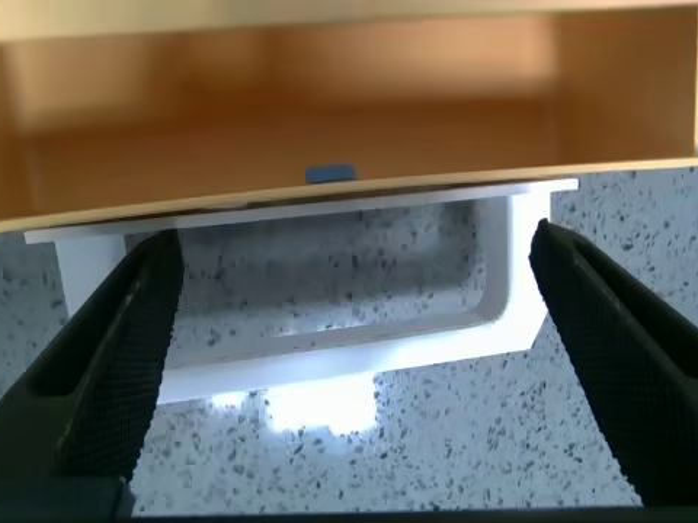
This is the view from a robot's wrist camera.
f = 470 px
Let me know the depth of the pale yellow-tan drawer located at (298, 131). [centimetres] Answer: 14.6
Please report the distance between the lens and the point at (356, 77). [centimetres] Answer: 14.6
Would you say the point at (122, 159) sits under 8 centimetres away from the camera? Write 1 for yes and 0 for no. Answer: 0
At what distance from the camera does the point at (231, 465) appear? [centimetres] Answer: 18.7
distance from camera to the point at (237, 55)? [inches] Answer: 5.5
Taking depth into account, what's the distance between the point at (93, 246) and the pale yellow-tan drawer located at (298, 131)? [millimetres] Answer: 69
